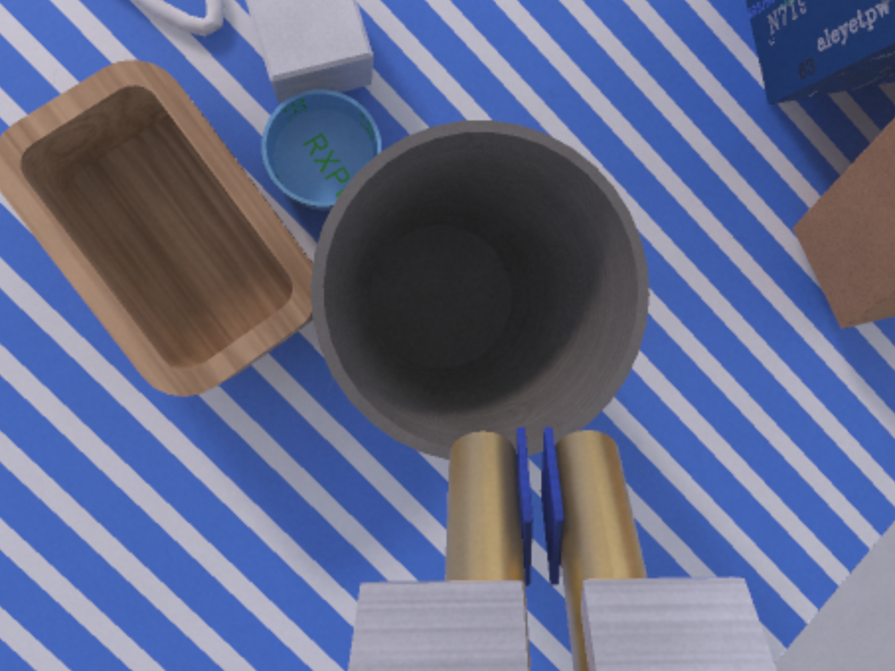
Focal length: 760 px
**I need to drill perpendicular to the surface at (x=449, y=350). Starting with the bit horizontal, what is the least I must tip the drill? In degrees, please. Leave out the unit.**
90

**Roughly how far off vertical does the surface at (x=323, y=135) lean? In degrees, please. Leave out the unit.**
90

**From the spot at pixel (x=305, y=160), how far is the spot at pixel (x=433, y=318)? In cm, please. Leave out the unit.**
7.5

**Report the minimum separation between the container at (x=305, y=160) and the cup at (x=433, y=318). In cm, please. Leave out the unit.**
1.4

